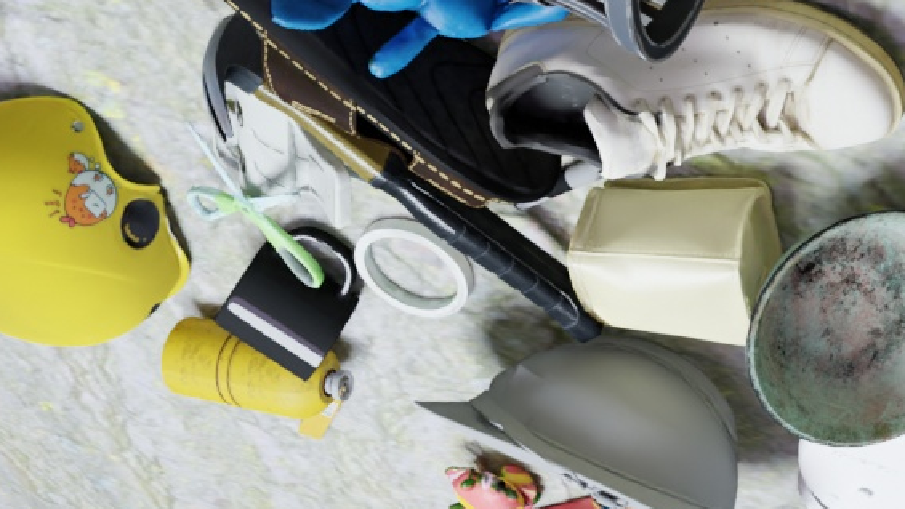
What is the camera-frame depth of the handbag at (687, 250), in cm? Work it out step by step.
Edges: (566, 256), (781, 256)
Physical size parallel to the image plane ≈ 13.8 cm
Size in the image = 781 - 566 = 215 px
Focal length ≈ 1470 px
Distance from the camera = focal length × physical size / size in the image = 1470 × 13.8 / 215 = 94.4 cm
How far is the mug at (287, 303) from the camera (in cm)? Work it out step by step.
Edges: (335, 233), (256, 350)
Physical size parallel to the image plane ≈ 11.0 cm
Size in the image = √((335 - 256)² + (350 - 233)²) = 141 px
Distance from the camera = focal length × physical size / size in the image = 1470 × 11.0 / 141 = 114.7 cm
